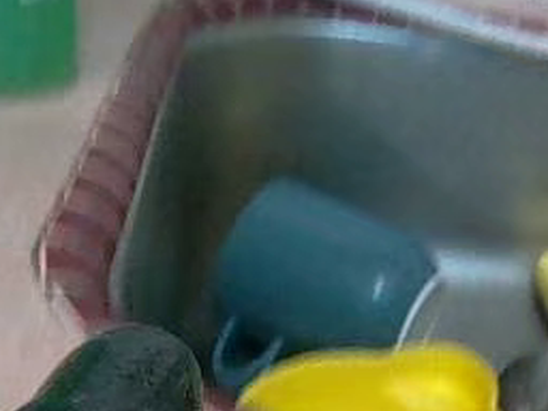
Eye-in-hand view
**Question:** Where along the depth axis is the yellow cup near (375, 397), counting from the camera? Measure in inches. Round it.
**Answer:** Estimated at 13in.

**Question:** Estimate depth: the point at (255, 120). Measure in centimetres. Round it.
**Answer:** 44cm or so.

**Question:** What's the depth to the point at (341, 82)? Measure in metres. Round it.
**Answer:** Its depth is about 0.46m.

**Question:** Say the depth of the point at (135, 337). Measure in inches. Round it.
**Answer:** 4in from the camera.

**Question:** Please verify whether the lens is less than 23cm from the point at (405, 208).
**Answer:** No.

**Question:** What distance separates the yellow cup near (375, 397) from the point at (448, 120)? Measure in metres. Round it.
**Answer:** Looks like 0.19m.

